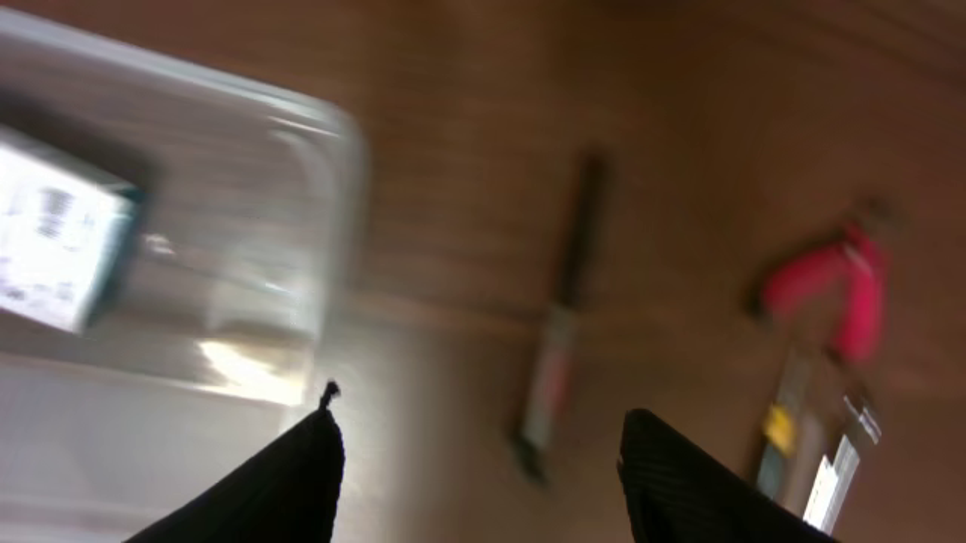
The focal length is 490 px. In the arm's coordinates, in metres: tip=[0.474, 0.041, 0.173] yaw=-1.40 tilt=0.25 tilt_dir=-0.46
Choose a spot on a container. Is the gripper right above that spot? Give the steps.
Container: at (145, 400)
Going straight down, the gripper lands at: (431, 257)
Gap right in the picture: about -0.163 m
Gap up in the picture: about -0.080 m
Picture right, in the arm's axes = (cos(yaw), sin(yaw)) = (cos(-1.40), sin(-1.40)) = (0.170, -0.985)
Picture up, in the arm's axes = (-sin(yaw), cos(yaw)) = (0.985, 0.170)
Move = gap right * picture right + gap up * picture up = -0.163 * (0.170, -0.985) + (-0.080) * (0.985, 0.170) = (-0.107, 0.147) m
New position = tip + move = (0.474, 0.041) + (-0.107, 0.147) = (0.367, 0.188) m
Length of the move = sqrt((-0.107)^2 + 0.147^2) = 0.182 m
Lined up (within 0.02 m)? 0.182 >= 0.02, so no
